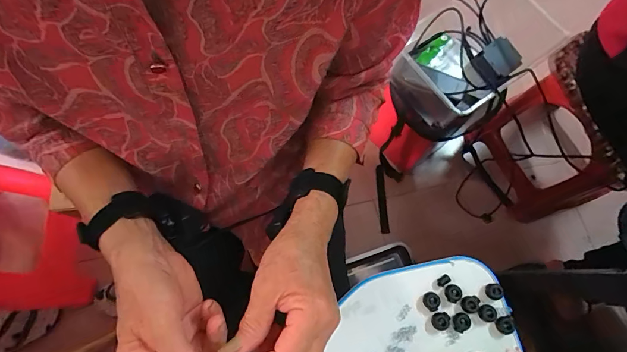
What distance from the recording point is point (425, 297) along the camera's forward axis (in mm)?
374

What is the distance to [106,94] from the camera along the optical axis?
28.8cm

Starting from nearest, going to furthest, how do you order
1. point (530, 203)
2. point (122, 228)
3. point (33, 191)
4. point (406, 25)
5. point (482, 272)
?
point (122, 228)
point (406, 25)
point (482, 272)
point (33, 191)
point (530, 203)

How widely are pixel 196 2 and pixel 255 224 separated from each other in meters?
0.360

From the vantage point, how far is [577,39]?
71.4 cm

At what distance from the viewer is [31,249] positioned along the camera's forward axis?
3.700 ft

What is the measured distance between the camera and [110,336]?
0.823 m

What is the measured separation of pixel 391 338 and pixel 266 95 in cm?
28.4

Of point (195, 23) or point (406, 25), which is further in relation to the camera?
point (406, 25)

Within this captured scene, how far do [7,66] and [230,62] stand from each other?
159 millimetres

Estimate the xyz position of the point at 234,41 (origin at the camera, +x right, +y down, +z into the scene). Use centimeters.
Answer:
(-6.0, -10.2, 26.2)

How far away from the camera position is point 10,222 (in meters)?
1.120

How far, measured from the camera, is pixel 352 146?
0.367 meters

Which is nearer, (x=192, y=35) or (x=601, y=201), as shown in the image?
(x=192, y=35)

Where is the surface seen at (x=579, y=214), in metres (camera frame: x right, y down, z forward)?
(0.817, 0.120, 1.062)

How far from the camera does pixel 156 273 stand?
0.919ft

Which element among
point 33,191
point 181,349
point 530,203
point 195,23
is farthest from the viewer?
point 530,203

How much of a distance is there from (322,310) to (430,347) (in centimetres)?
17.6

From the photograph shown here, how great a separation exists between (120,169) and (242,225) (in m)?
0.216

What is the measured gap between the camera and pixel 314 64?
287 mm

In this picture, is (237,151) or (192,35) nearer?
(192,35)

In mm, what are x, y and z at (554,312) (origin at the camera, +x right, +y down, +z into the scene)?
(348, 197, 499)

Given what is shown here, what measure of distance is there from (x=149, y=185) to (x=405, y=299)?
0.320 meters
